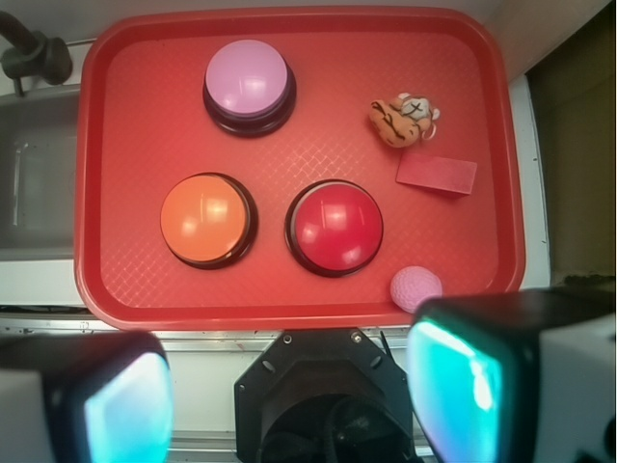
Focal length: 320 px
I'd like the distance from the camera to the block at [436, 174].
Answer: 12 in
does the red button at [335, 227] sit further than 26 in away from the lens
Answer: no
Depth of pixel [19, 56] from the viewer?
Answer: 12 in
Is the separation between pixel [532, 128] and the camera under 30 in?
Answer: yes
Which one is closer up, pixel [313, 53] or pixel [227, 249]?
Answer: pixel [227, 249]
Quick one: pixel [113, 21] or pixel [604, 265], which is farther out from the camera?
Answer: pixel [113, 21]
